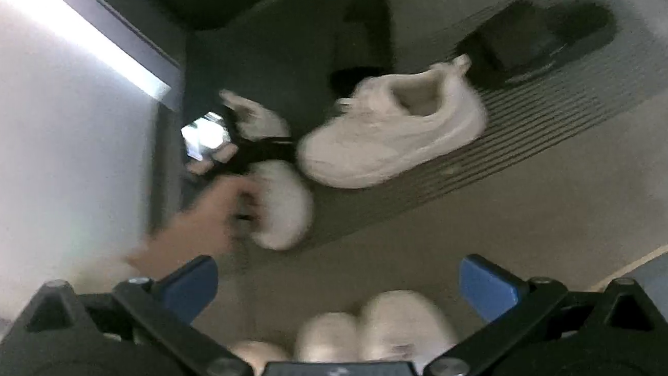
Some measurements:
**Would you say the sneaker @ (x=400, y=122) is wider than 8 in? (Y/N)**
N

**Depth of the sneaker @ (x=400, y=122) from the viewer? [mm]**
Approximately 490 mm.

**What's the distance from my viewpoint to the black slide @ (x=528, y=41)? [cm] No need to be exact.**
Depth: 49 cm.

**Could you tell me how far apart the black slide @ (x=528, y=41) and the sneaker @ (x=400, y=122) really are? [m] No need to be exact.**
Around 0.24 m, point to point.

